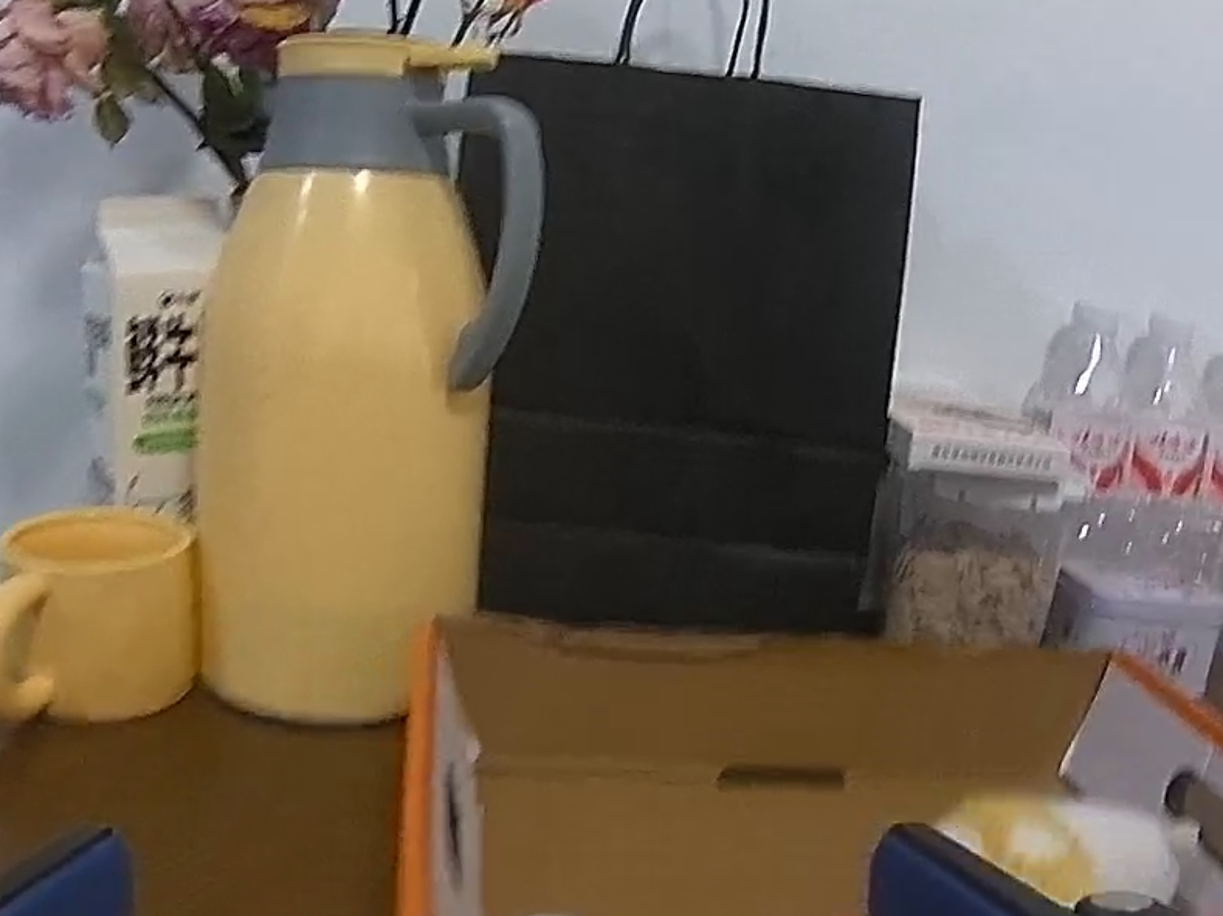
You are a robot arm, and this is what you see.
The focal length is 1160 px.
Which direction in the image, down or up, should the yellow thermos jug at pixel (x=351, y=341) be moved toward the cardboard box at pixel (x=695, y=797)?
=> Down.
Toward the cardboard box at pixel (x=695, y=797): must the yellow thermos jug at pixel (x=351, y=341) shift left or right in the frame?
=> Right.
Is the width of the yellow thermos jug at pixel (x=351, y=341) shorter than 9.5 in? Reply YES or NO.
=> YES.
